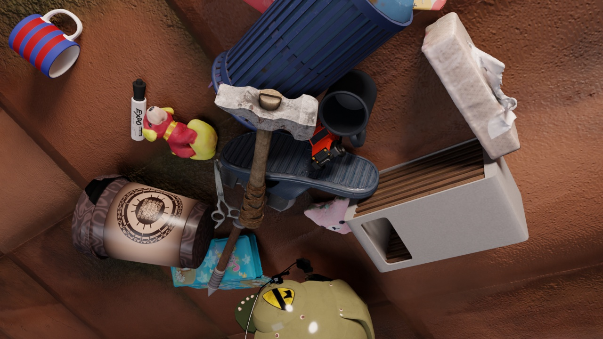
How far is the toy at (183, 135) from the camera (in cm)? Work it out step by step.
Opposite edges: (143, 119), (216, 149)
Physical span: about 14.2 cm
Span in the image = sqrt((216 - 143)^2 + (149 - 119)^2) = 79 px
Focal length: about 430 px
Distance from the camera = focal length * physical span / span in the image = 430 * 14.2 / 79 = 77.3 cm
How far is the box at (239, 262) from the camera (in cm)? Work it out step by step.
Opposite edges: (171, 271), (260, 259)
Physical span: about 19.9 cm
Span in the image = sqrt((260 - 171)^2 + (271 - 259)^2) = 90 px
Distance from the camera = focal length * physical span / span in the image = 430 * 19.9 / 90 = 95.1 cm
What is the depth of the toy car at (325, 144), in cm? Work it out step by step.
Opposite edges: (318, 119), (318, 169)
Physical span: about 7.6 cm
Span in the image = 169 - 119 = 50 px
Distance from the camera = focal length * physical span / span in the image = 430 * 7.6 / 50 = 65.4 cm
